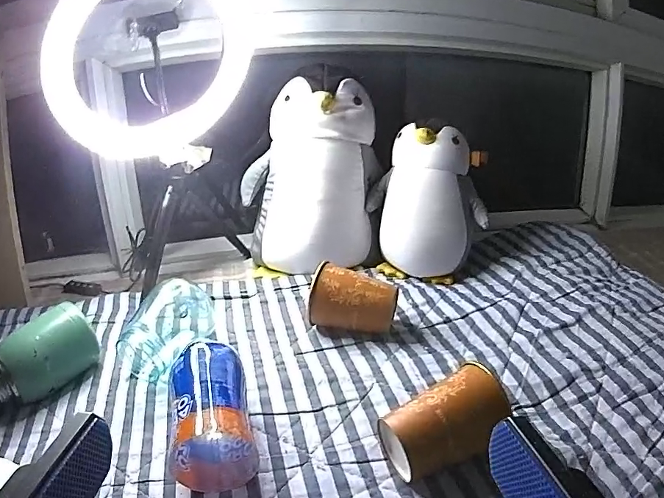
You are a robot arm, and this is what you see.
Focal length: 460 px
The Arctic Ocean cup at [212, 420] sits 11.8 in from the camera.
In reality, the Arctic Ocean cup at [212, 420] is 2.2 in wide.
